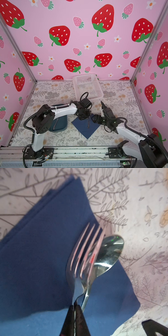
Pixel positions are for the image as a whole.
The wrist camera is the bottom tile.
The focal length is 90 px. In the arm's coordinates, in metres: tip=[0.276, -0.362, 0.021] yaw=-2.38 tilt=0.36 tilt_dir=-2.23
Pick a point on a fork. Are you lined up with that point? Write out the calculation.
Fork: pixel (81, 249)
Spot straight below the gripper: (71, 303)
Error right in the picture ≈ 0.008 m
Error up in the picture ≈ 0.059 m
Picture right, in the arm's axes = (cos(yaw), sin(yaw)) = (cos(-2.38), sin(-2.38)) = (-0.724, -0.690)
Picture up, in the arm's axes = (-sin(yaw), cos(yaw)) = (0.690, -0.724)
Move = error right × picture right + error up × picture up = 0.008 × (-0.724, -0.690) + 0.059 × (0.690, -0.724) = (0.035, -0.048) m
New position = tip + move = (0.276, -0.362) + (0.035, -0.048) = (0.311, -0.410) m
Length of the move = √(0.035² + (-0.048)²) = 0.059 m
Lined up (within 0.02 m)? 0.059 ≥ 0.02, so no
